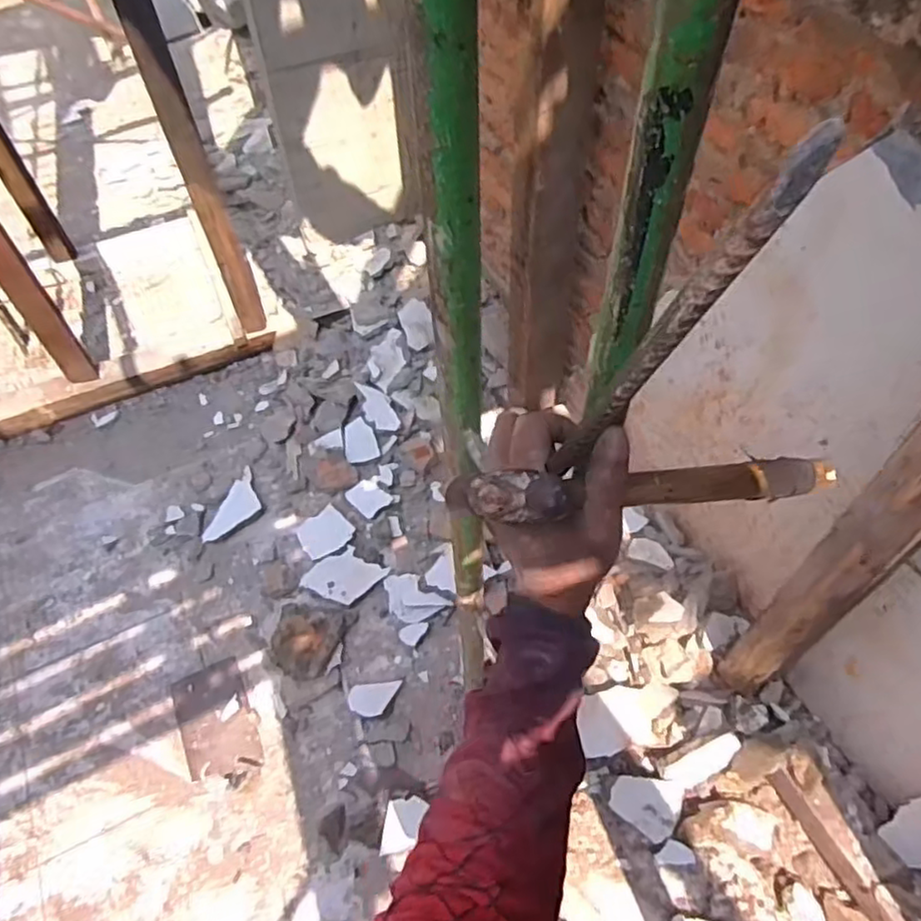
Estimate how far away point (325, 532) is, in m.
1.647
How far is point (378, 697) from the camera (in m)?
1.419
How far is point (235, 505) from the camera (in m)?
1.706
